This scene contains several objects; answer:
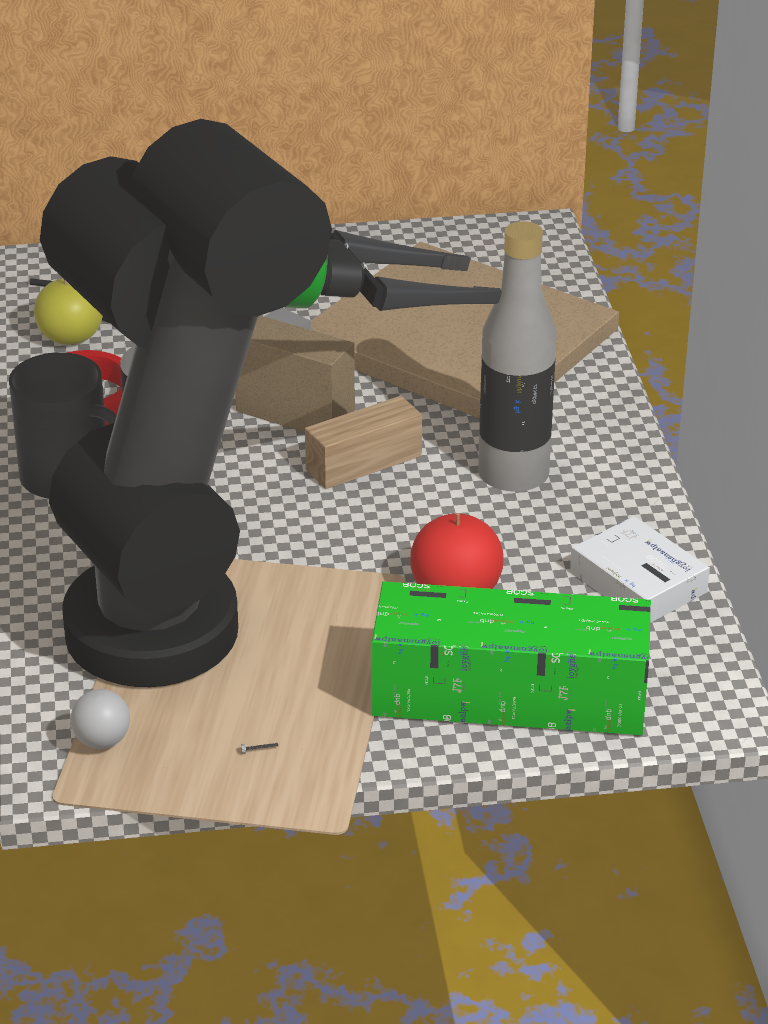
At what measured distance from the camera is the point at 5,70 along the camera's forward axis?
7.211 feet

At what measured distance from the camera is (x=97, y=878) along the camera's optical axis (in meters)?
2.533

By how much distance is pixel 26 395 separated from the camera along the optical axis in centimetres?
197.8

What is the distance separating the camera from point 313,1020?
237.5cm

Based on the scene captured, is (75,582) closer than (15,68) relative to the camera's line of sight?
Yes

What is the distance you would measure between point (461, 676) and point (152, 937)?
86.6 cm

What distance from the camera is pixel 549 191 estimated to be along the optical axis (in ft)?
7.715

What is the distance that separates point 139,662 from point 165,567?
82 mm

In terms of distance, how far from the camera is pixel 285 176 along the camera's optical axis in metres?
1.615

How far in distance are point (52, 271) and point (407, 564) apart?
0.565 meters

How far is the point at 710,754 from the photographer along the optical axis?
1.720 meters

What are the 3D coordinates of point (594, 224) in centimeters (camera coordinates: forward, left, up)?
(366.3, -32.4, 44.3)

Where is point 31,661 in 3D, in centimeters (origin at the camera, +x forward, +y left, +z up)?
(180.3, 26.7, -11.3)

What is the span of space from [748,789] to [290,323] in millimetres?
693

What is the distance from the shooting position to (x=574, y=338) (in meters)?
2.134

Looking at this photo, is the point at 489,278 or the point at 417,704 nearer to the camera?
the point at 417,704

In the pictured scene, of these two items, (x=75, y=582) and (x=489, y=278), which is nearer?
(x=75, y=582)

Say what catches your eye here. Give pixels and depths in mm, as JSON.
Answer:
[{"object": "bottle", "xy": [518, 370], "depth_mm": 1909}]
